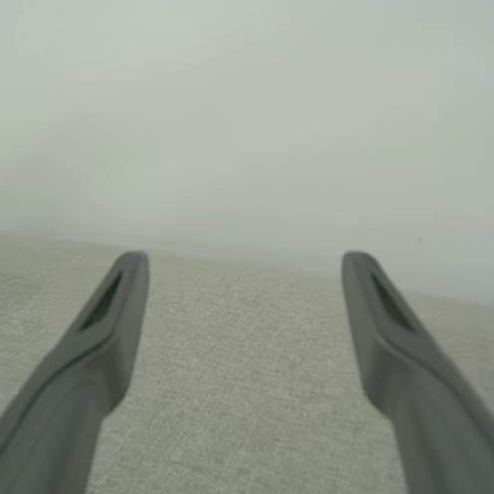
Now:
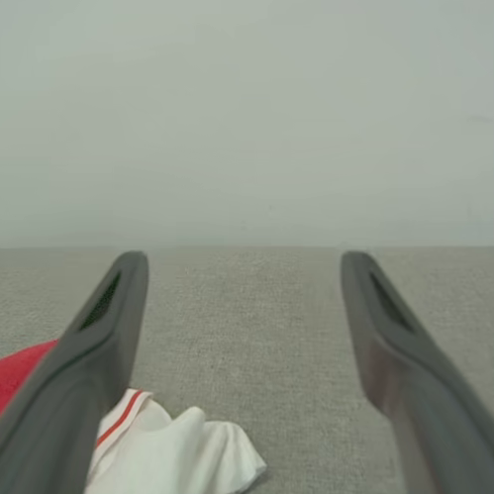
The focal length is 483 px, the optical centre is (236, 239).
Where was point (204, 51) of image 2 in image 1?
[370, 48]
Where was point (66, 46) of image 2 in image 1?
[211, 30]
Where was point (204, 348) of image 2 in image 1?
[374, 440]
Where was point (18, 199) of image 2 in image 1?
[134, 193]
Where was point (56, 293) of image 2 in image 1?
[174, 316]
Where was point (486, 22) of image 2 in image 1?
out of view
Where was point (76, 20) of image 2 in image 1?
[227, 2]
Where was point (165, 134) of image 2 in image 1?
[307, 140]
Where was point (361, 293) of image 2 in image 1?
on the gripper
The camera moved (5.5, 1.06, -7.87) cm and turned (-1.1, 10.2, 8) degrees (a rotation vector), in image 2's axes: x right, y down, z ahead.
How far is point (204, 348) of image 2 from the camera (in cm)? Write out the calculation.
Match in image 1: (374, 440)
Lens distortion: small
Without the rotation = (374, 440) rotated by (1.1, -10.2, -8) degrees = (309, 408)
Shift in x = 309 - 204 = 105 px
Pixels from centre = 309 - 236 = 73 px
Depth = (focal length · move right - pixels from centre · move ahead) / shift = (483 · 5.5 - 73 · (-7.87)) / 105 = (2656.5 - (-574.51)) / 105 = 3231.01 / 105 = 30.8 cm
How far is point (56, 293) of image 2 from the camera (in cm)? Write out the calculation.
Match in image 1: (174, 316)
Lens distortion: small
Without the rotation = (174, 316) rotated by (1.1, -10.2, -8) degrees = (96, 324)
Shift in x = 96 - 56 = 40 px
Pixels from centre = 96 - 236 = -140 px
Depth = (focal length · move right - pixels from centre · move ahead) / shift = (483 · 5.5 - (-140) · (-7.87)) / 40 = (2656.5 - 1101.8) / 40 = 1554.7 / 40 = 38.9 cm
